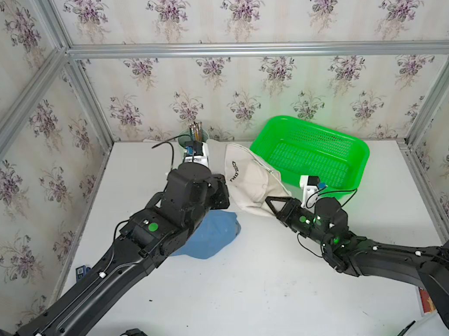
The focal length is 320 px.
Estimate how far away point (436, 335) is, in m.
0.548
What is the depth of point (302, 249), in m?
0.766
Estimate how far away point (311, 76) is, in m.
1.074
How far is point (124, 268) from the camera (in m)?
0.453
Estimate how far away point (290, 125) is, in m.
1.172
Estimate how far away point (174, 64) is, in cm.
103.7
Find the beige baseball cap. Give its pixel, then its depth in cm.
(250, 181), 86.0 cm
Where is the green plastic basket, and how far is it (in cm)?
(338, 162), 115.9 cm
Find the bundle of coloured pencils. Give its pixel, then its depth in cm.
(196, 128), 102.2 cm
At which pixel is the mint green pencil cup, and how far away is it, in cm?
(189, 146), 60.4 cm
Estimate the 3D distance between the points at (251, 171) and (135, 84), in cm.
53.8
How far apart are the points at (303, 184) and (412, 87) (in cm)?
61.6
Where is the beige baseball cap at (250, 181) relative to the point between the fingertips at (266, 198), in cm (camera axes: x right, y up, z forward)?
-4.1, 4.4, 2.2
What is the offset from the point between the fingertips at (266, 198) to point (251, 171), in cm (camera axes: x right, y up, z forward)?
-4.0, 7.1, 2.6
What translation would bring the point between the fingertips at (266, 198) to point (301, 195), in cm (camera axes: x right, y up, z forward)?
8.4, 1.1, -5.6
